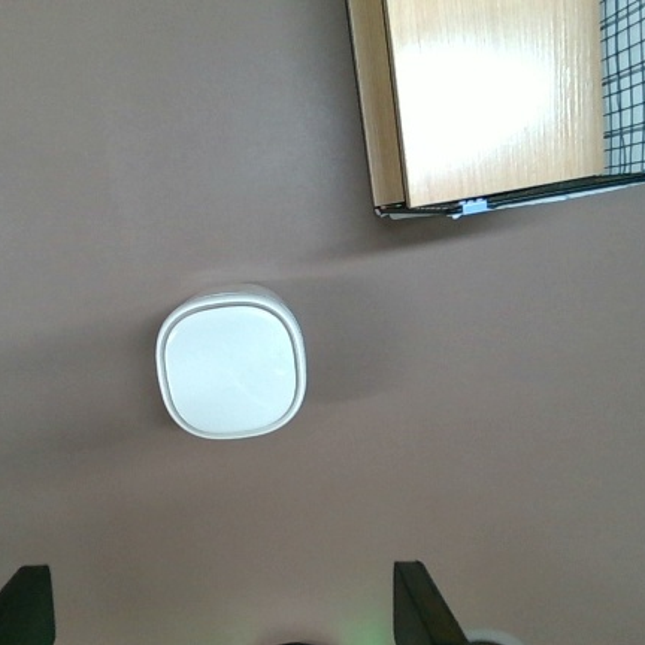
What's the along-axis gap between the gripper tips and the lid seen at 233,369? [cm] Approximately 36.1 centimetres
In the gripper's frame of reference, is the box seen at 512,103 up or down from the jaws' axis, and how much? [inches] 8.4 inches up
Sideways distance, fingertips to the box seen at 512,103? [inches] 7.8 inches right
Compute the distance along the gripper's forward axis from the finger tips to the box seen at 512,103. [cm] Approximately 31.6 centimetres
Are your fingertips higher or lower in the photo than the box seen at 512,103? Lower
